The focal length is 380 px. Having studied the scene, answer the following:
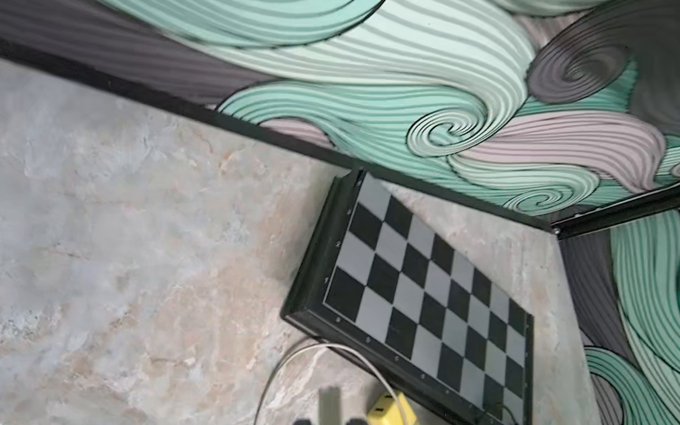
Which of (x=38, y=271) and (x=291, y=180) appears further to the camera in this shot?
(x=291, y=180)

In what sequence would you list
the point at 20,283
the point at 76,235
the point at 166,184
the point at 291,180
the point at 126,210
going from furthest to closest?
the point at 291,180
the point at 166,184
the point at 126,210
the point at 76,235
the point at 20,283

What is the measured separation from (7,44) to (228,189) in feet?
0.692

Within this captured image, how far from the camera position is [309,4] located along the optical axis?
1.058 feet

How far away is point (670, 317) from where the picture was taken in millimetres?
696

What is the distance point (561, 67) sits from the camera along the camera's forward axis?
42.0 centimetres

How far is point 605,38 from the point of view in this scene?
0.388 m

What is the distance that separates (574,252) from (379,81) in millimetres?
661

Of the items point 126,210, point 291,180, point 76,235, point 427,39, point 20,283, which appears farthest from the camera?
point 291,180

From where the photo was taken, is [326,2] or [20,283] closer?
[20,283]

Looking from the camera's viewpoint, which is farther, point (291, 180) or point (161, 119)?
point (291, 180)

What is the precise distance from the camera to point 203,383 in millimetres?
307

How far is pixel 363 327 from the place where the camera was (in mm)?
373

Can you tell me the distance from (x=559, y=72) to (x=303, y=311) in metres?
0.362

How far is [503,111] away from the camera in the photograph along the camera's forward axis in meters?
0.477

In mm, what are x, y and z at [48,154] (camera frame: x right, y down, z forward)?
(-231, -42, 291)

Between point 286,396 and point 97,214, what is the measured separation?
0.220 meters

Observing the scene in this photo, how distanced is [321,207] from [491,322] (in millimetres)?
267

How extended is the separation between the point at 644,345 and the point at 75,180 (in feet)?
2.999

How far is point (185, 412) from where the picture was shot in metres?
0.292

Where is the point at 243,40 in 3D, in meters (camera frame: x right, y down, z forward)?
(-0.090, -0.146, 0.347)

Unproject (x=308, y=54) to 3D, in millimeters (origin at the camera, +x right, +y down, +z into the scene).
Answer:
(-31, -142, 368)

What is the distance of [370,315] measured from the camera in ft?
1.256
